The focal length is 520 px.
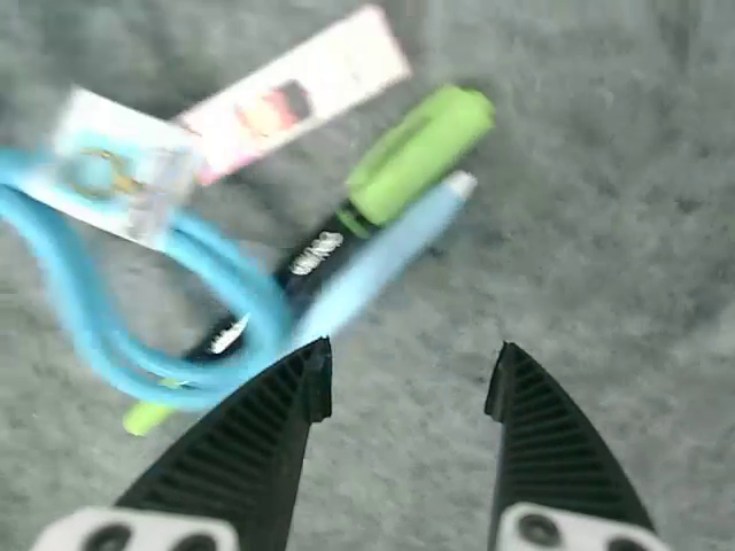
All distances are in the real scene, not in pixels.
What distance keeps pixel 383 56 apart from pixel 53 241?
0.101 metres

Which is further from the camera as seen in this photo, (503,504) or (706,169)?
(706,169)

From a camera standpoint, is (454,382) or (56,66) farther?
(454,382)

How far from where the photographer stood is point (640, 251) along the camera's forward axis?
0.473 ft

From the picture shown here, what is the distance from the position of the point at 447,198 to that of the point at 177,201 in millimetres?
72

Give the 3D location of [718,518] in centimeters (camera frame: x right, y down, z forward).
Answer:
(11.5, 8.2, 17.4)

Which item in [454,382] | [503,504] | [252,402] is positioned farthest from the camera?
[454,382]

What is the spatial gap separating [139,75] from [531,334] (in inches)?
5.04

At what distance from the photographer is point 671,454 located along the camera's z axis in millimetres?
165

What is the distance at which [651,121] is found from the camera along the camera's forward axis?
133 mm

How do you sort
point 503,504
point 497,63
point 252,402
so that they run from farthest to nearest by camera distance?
1. point 497,63
2. point 252,402
3. point 503,504

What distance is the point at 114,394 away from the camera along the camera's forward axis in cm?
16.5

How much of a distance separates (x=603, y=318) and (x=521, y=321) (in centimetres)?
2.3

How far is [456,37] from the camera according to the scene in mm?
129

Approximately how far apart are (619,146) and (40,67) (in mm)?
150

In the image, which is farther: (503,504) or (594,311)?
(594,311)

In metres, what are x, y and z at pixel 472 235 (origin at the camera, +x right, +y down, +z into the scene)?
(0.026, -0.011, 0.145)

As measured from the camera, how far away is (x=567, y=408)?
0.345 feet

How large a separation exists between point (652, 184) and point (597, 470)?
0.084m

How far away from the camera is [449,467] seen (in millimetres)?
170

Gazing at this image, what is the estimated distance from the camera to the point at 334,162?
0.139 m

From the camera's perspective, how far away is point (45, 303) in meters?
0.154

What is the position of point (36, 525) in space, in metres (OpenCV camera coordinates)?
(-0.123, 0.089, 0.184)
